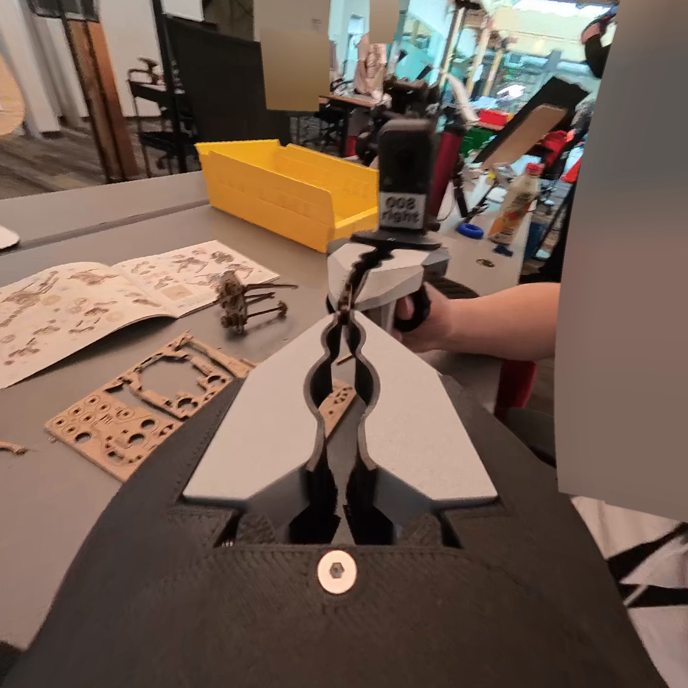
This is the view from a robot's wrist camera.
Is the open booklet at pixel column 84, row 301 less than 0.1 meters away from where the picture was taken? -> Nope.
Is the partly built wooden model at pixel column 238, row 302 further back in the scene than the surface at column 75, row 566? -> Yep.
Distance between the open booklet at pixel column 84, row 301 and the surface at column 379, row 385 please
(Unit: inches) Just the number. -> 14
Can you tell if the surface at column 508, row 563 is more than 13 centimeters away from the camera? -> Nope.
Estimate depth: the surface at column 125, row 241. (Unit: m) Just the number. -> 0.47
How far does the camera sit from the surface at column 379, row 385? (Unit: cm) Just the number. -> 9
